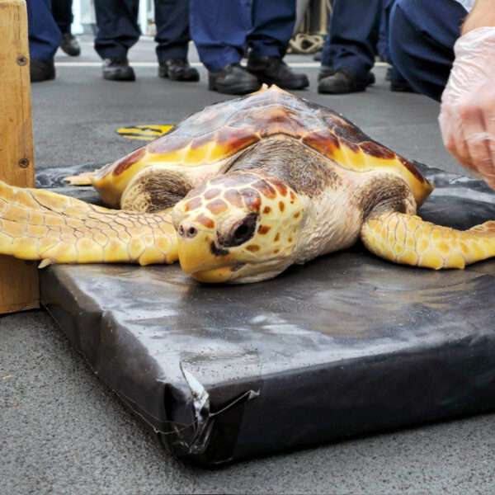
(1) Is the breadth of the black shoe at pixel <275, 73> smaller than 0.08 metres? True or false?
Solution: False
